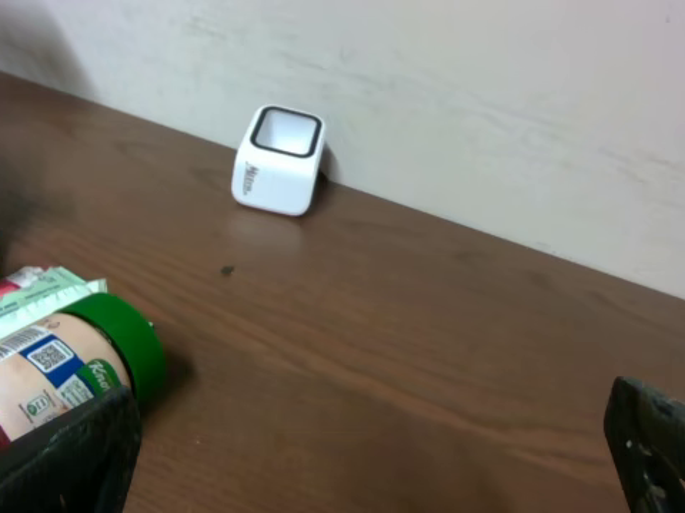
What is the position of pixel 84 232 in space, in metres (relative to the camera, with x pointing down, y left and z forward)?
(-0.020, 0.222, 0.408)

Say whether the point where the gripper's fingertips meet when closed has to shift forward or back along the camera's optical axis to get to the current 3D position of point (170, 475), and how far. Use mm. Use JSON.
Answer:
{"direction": "forward", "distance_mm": 151}

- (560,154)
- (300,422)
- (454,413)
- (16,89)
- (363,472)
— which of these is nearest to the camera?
(363,472)

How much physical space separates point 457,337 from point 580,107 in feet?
1.00

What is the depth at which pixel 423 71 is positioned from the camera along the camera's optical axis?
1.725 feet

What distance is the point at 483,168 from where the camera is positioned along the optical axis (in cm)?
55.7

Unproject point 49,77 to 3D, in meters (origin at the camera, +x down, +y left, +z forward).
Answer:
(-0.251, 0.410, 0.663)

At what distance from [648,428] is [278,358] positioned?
10.84 inches

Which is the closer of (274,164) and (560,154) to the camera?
(274,164)

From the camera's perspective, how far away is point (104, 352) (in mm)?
232

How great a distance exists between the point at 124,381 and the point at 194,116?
1.560 ft

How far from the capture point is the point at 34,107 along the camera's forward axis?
1.986ft

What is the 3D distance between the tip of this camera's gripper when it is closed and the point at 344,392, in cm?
23.0

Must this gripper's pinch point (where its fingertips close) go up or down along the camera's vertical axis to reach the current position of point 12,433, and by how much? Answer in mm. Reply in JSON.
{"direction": "down", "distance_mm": 37}

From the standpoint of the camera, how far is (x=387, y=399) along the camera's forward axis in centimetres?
32.0

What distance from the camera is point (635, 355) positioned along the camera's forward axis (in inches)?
16.91

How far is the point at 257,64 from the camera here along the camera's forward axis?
574 millimetres

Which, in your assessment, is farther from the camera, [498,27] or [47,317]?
[498,27]

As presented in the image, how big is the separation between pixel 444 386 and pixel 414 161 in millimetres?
319

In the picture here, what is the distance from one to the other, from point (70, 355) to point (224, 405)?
99mm

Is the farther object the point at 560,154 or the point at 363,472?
the point at 560,154

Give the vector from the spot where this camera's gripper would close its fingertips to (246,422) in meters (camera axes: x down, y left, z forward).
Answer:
(0.066, 0.062, 0.187)

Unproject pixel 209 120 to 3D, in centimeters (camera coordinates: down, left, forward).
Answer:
(-18.2, 17.7, 62.6)

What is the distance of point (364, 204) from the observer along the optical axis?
58.1cm

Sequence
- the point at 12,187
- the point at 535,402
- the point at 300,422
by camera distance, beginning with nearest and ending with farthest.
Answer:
the point at 300,422 < the point at 535,402 < the point at 12,187

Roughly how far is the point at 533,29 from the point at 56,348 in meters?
0.51

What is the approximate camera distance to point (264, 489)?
9.82 inches
